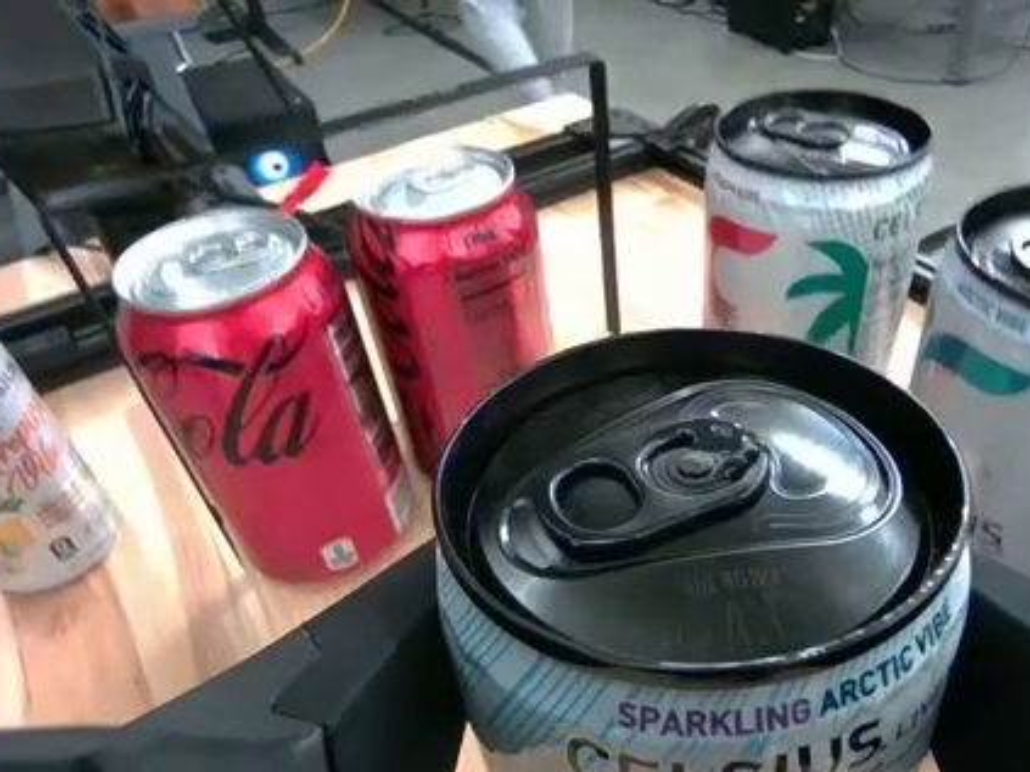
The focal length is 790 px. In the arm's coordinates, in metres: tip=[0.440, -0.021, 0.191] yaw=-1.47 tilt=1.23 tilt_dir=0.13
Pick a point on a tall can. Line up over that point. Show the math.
Tall can: pixel (700, 490)
Going straight down, the gripper lands at: (706, 566)
Gap right in the image ≈ -0.001 m
Gap up in the image ≈ -0.014 m (measured parallel to the ground, though from here the point appears above the landing spot)
Image right, in the arm's axes = (cos(yaw), sin(yaw)) = (cos(-1.47), sin(-1.47)) = (0.101, -0.995)
Image up, in the arm's axes = (-sin(yaw), cos(yaw)) = (0.995, 0.101)
Move = gap right * image right + gap up * image up = -0.001 * (0.101, -0.995) + (-0.014) * (0.995, 0.101) = (-0.014, 0.000) m
Target = tip + move = (0.440, -0.021) + (-0.014, 0.000) = (0.426, -0.021) m
Length of the move = sqrt((-0.014)^2 + 0.000^2) = 0.014 m
Lined up before the move (within 0.02 m)? 0.014 < 0.02, so yes
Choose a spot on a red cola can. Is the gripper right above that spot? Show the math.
Red cola can: pixel (239, 342)
Going straight down, the gripper lands at: (706, 566)
Gap right in the image ≈ -0.122 m
Gap up in the image ≈ 0.110 m
Image right, in the arm's axes = (cos(yaw), sin(yaw)) = (cos(-1.47), sin(-1.47)) = (0.101, -0.995)
Image up, in the arm's axes = (-sin(yaw), cos(yaw)) = (0.995, 0.101)
Move = gap right * image right + gap up * image up = -0.122 * (0.101, -0.995) + 0.110 * (0.995, 0.101) = (0.097, 0.133) m
Target = tip + move = (0.440, -0.021) + (0.097, 0.133) = (0.537, 0.112) m
Length of the move = sqrt(0.097^2 + 0.133^2) = 0.165 m
Lined up (within 0.02 m)? 0.165 >= 0.02, so no
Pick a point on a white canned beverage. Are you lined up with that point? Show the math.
White canned beverage: pixel (819, 157)
Going straight down, the gripper lands at: (706, 566)
Gap right in the image ≈ 0.036 m
Gap up in the image ≈ 0.117 m
Image right, in the arm's axes = (cos(yaw), sin(yaw)) = (cos(-1.47), sin(-1.47)) = (0.101, -0.995)
Image up, in the arm's axes = (-sin(yaw), cos(yaw)) = (0.995, 0.101)
Move = gap right * image right + gap up * image up = 0.036 * (0.101, -0.995) + 0.117 * (0.995, 0.101) = (0.120, -0.024) m
Target = tip + move = (0.440, -0.021) + (0.120, -0.024) = (0.560, -0.045) m
Length of the move = sqrt(0.120^2 + (-0.024)^2) = 0.122 m
Lined up (within 0.02 m)? 0.122 >= 0.02, so no
